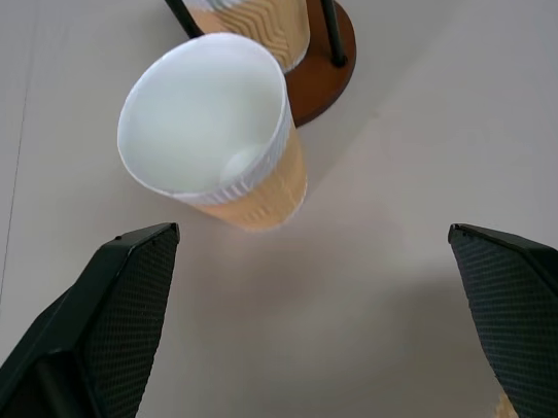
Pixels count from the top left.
Operator: Tell which is farther away: the point at (552, 217) or the point at (28, 210).
Robot: the point at (28, 210)
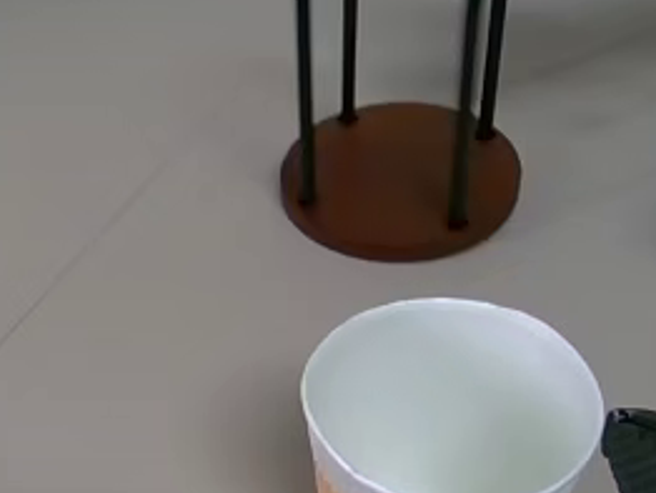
Operator: Tell which is farther away: the point at (301, 316) or the point at (527, 379).
Robot: the point at (301, 316)
